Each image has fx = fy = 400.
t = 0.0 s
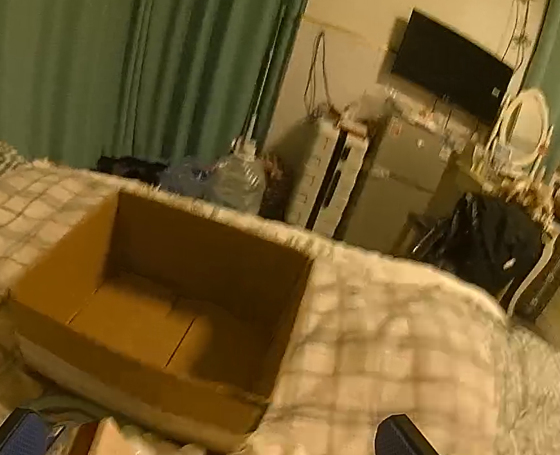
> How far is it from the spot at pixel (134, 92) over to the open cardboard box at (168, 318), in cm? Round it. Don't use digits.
Two hundred thirteen centimetres.
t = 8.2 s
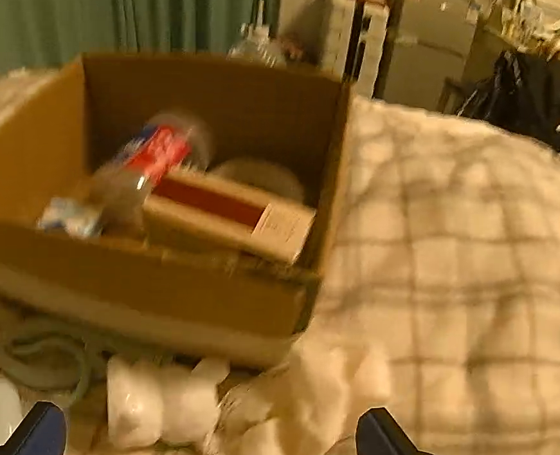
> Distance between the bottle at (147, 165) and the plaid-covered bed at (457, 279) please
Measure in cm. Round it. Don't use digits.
Twenty-three centimetres.
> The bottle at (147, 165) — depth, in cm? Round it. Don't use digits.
Twenty-six centimetres.
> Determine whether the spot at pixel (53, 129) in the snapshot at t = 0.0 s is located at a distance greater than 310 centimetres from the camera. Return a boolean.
False
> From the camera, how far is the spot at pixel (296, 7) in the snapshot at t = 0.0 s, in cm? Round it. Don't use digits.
Two hundred four centimetres.
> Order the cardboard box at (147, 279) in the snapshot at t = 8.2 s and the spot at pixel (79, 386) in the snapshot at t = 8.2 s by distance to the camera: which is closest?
The cardboard box at (147, 279) in the snapshot at t = 8.2 s.
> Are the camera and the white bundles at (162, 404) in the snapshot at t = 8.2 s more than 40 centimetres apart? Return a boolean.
False
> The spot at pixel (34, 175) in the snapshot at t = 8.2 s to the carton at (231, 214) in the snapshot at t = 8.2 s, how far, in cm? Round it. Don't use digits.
Nineteen centimetres.
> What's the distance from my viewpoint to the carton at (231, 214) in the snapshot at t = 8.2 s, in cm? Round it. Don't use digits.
Seventeen centimetres.
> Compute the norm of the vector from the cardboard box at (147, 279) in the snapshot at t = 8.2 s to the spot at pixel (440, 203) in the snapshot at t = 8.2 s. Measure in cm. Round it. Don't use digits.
Twenty-four centimetres.
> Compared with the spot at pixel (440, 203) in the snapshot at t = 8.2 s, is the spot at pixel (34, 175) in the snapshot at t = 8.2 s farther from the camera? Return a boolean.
False
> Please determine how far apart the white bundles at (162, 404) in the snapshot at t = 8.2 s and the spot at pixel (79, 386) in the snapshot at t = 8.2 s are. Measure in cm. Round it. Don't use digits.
Six centimetres.
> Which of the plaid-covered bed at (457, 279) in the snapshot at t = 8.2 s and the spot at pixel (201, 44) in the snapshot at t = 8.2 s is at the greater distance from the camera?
The spot at pixel (201, 44) in the snapshot at t = 8.2 s.
